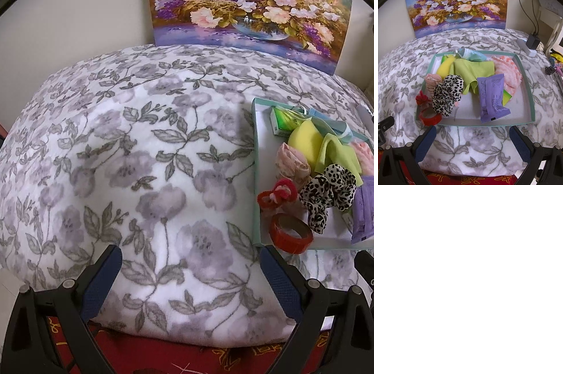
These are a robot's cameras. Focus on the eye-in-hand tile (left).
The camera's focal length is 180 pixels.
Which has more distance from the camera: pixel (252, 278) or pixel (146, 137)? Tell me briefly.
Of pixel (146, 137) and pixel (252, 278), the one sitting further away is pixel (146, 137).

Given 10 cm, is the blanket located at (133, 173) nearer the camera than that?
no

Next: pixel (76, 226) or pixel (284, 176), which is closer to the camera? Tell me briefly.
Between pixel (76, 226) and pixel (284, 176), the lens is nearest to pixel (284, 176).

